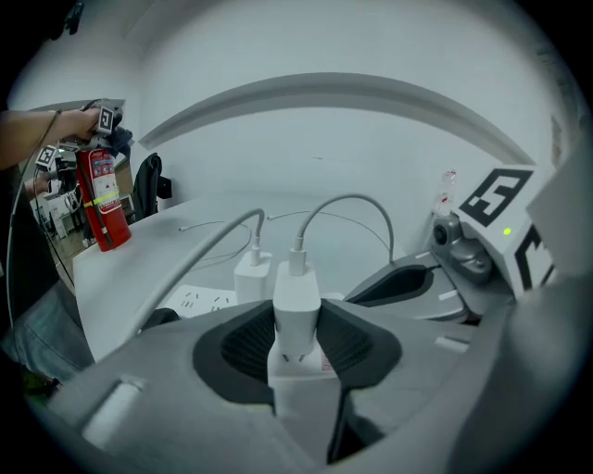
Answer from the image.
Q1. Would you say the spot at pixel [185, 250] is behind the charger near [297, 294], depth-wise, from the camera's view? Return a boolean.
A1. True

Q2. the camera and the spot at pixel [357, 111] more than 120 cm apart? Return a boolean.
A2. False

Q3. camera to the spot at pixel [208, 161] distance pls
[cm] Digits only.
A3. 109.1

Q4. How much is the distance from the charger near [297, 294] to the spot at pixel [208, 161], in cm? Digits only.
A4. 147.5

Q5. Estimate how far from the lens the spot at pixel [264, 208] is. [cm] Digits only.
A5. 57.4

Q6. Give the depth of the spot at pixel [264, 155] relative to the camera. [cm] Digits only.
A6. 93.6

